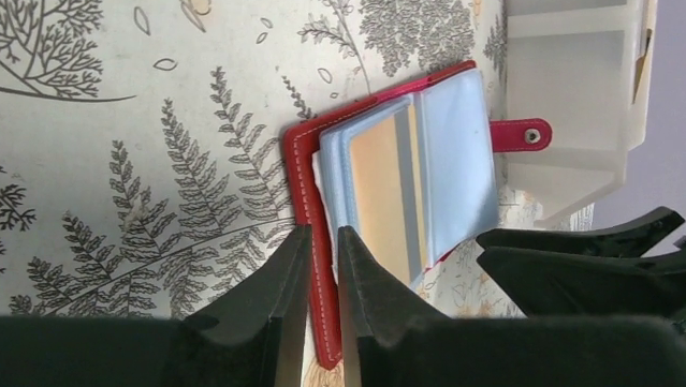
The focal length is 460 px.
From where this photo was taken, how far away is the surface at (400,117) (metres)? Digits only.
0.199
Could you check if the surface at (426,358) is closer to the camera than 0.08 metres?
yes
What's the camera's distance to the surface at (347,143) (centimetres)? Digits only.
16.8
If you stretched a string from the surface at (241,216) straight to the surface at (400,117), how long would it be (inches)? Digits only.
3.4
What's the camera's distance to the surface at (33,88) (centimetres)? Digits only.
9.7
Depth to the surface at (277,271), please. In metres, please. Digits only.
0.101
